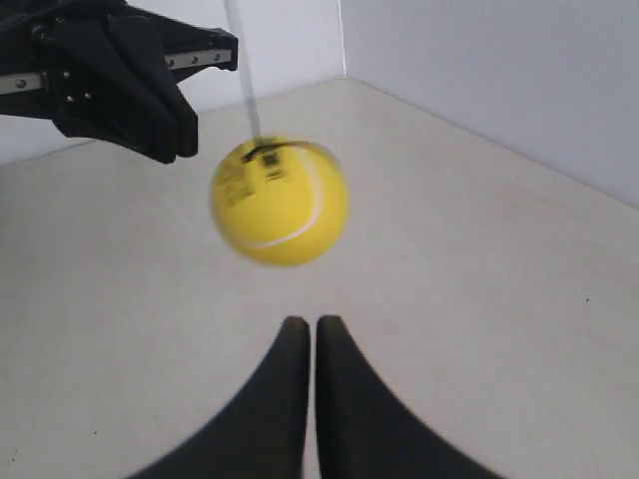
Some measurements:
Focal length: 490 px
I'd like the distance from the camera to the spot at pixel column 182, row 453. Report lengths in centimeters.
Roughly 6.4 centimeters from the viewpoint.
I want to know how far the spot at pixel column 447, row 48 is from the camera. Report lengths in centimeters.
The camera is 69.9 centimeters from the spot at pixel column 447, row 48.
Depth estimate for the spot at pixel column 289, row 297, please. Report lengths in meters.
Roughly 0.434 meters.
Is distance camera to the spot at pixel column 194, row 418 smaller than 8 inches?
Nope.
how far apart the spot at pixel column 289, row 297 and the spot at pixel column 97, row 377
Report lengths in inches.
About 6.3 inches.
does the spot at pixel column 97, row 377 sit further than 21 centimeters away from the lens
Yep.
